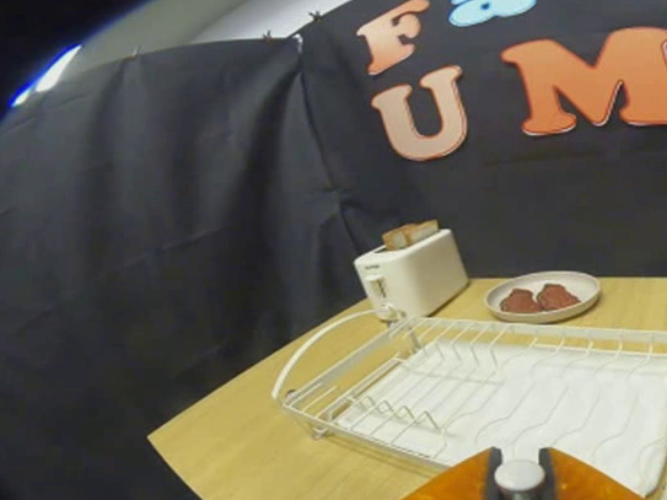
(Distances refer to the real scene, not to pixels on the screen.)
distance from pixel (x=561, y=394) to pixel (x=186, y=340) is roughly 1.05 meters
A straight line from pixel (x=206, y=351) to pixel (x=213, y=415) would be 0.55 meters long.
As for pixel (x=213, y=415) and pixel (x=186, y=340), the farther away is pixel (x=186, y=340).
Pixel (x=506, y=243) is at a depth of 0.98 meters.
Of pixel (x=206, y=351) and pixel (x=561, y=394), the one farther from the camera is pixel (x=206, y=351).
The camera is separated from pixel (x=622, y=292) by 0.53 meters.
The camera's distance to pixel (x=505, y=230) comes out to 0.97 meters.
The segment joining pixel (x=506, y=243) and pixel (x=505, y=230) has a length of 0.04 meters.
